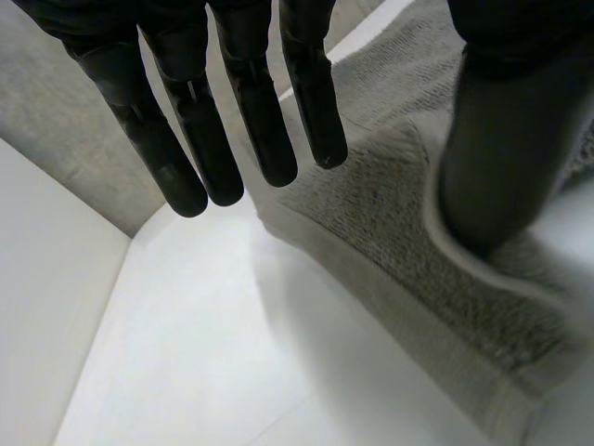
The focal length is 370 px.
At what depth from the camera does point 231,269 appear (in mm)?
265

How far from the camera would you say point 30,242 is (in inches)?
17.05

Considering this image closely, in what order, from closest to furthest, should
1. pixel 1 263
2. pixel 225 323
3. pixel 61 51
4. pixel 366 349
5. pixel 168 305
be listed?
pixel 366 349 < pixel 225 323 < pixel 168 305 < pixel 1 263 < pixel 61 51

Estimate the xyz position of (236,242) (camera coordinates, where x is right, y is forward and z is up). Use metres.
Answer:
(-0.050, 0.294, -0.014)

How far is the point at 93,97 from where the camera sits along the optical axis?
0.555 metres

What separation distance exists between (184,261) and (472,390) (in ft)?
0.967

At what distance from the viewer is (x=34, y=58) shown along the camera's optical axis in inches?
20.43

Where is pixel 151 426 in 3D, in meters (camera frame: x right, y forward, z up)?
(-0.080, 0.199, -0.111)

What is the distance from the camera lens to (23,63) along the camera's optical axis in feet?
1.703

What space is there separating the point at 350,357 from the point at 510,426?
0.188 feet

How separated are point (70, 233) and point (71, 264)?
0.215 ft

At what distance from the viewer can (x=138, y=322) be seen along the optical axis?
0.326 meters

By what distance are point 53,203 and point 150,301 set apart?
1.008 feet

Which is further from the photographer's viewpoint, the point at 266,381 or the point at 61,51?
the point at 61,51

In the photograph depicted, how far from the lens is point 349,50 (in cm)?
51.7

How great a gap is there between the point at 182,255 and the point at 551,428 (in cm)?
33.3

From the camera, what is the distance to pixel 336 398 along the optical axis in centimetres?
13.1

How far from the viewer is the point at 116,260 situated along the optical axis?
0.545 metres

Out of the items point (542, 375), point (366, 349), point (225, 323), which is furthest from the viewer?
point (225, 323)

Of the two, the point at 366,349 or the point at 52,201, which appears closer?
the point at 366,349

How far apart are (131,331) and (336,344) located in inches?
9.70

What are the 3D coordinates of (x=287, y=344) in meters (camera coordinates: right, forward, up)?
(-0.005, 0.168, -0.054)

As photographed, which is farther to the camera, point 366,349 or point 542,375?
point 366,349
